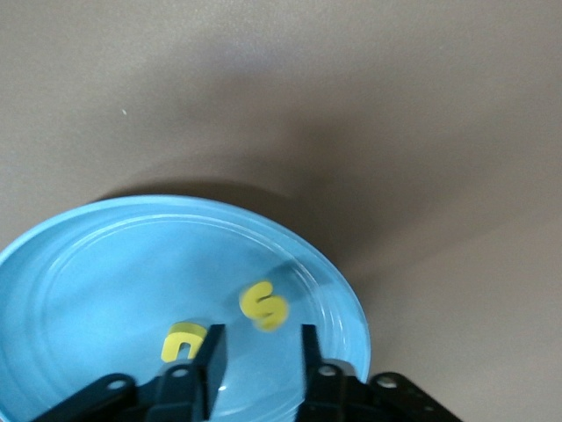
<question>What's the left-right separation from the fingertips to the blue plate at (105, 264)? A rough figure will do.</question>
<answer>Left 8 centimeters</answer>
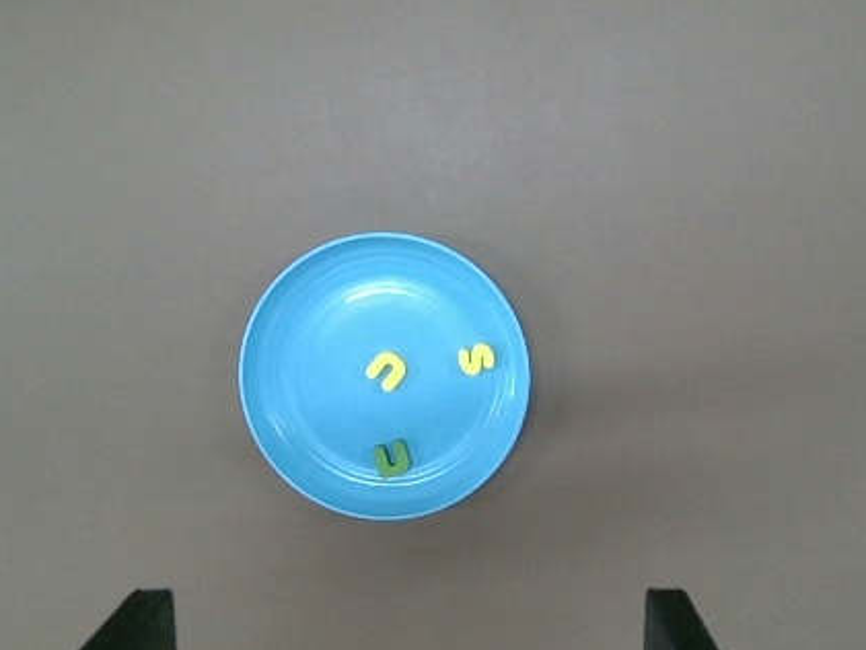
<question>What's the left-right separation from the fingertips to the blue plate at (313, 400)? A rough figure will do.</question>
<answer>Left 9 centimeters</answer>
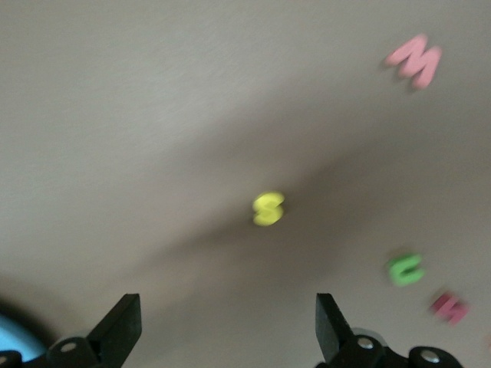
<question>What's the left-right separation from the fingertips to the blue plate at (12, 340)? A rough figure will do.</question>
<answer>Left 18 centimeters</answer>
